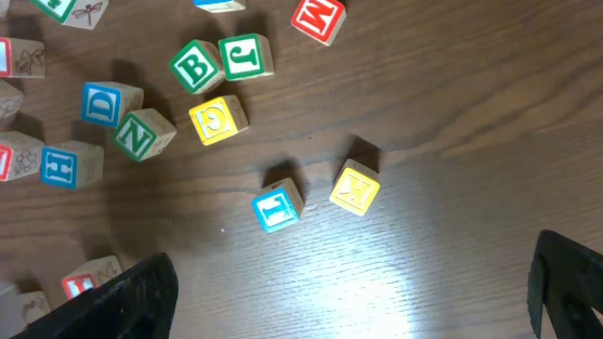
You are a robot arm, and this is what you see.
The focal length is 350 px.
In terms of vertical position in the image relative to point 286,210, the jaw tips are further down.
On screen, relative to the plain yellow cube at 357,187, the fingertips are lower.
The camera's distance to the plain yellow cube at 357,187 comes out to 11 inches.
